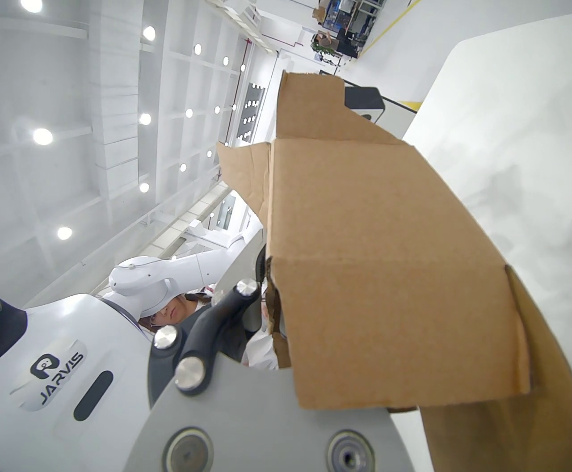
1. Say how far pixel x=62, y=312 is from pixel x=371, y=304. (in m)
0.509
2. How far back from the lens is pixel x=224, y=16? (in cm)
465.3
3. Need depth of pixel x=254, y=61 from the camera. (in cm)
574.3
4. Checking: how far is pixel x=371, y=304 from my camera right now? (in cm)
6.0
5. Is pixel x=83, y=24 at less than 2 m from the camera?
no
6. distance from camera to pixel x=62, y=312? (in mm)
333
